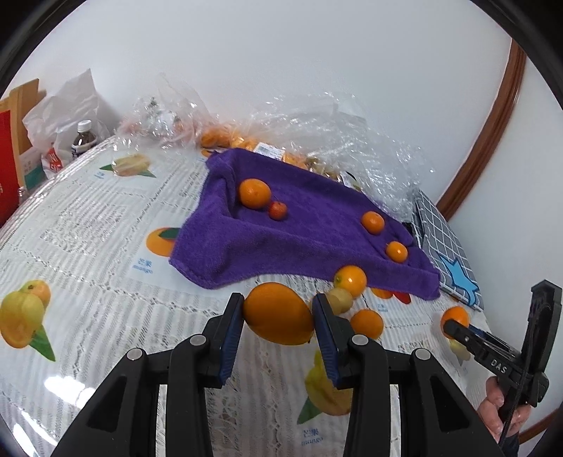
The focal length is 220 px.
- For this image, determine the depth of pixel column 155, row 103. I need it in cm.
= 26.9
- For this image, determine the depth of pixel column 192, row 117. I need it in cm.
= 30.3
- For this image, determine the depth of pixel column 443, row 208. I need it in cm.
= 61.2
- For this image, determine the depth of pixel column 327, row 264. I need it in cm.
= 21.1
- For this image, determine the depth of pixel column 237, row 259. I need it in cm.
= 17.6
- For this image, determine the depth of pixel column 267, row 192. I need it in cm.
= 25.7
